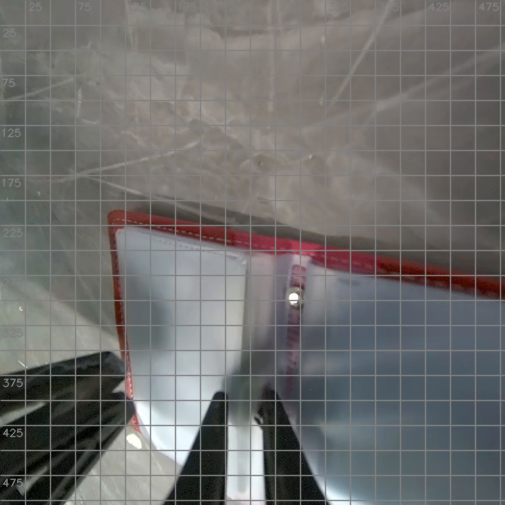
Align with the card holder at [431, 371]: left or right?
Right

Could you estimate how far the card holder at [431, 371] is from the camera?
72 mm

